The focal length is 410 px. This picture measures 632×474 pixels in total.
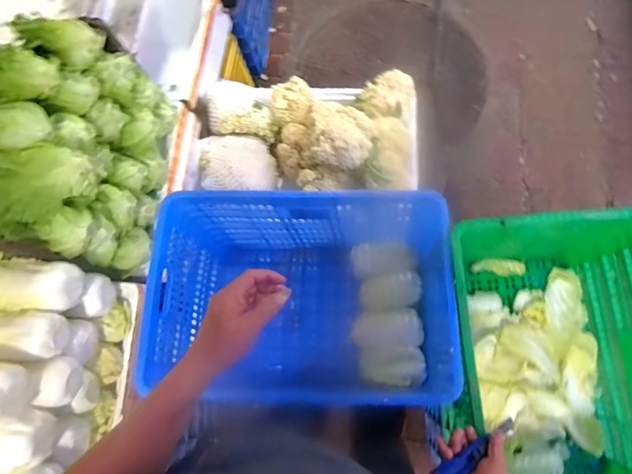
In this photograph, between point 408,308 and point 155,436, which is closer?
point 155,436

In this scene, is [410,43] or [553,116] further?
[410,43]

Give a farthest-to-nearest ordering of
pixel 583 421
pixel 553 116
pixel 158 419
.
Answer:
1. pixel 553 116
2. pixel 583 421
3. pixel 158 419

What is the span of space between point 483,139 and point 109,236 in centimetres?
132.7

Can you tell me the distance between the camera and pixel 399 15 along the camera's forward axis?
5.767 feet

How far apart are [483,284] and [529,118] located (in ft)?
3.013

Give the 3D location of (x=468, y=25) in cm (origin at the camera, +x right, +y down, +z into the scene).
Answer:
(64.5, -89.2, 167.0)

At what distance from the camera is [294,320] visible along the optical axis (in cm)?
112.3

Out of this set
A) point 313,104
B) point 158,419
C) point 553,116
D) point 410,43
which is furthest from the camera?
point 410,43

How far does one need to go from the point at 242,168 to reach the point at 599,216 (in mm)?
851

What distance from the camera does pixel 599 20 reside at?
149.0 cm

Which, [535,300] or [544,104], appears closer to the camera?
[535,300]

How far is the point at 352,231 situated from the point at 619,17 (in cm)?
146.2

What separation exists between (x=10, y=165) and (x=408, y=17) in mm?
1595

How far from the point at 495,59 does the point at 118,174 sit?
1515 mm

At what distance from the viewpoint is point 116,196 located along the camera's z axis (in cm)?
88.8

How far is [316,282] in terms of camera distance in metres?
1.146

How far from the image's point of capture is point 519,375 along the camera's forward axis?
92.7 cm

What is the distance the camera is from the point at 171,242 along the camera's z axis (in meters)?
0.927

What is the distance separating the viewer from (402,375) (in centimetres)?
99.4

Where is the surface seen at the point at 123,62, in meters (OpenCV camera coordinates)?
(-0.395, -0.361, 0.888)

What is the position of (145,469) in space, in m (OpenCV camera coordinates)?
(-0.183, 0.253, 0.463)

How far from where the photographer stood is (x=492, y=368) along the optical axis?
96.8cm
